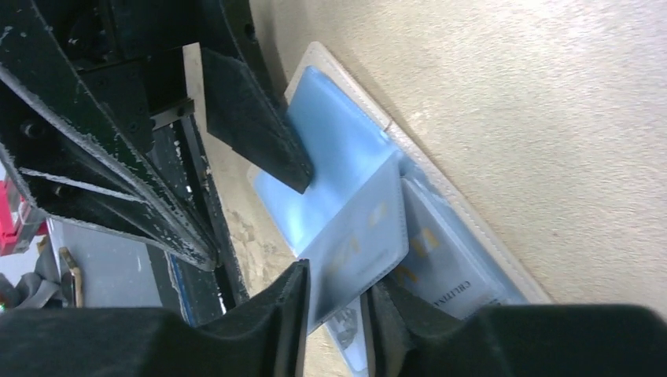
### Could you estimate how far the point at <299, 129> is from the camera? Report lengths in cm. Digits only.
17.9

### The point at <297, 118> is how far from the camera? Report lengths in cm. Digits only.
17.9

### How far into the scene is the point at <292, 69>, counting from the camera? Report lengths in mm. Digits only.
191

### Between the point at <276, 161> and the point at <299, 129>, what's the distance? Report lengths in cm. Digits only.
2.1

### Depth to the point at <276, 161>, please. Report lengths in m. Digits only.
0.182

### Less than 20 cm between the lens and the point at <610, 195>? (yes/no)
yes

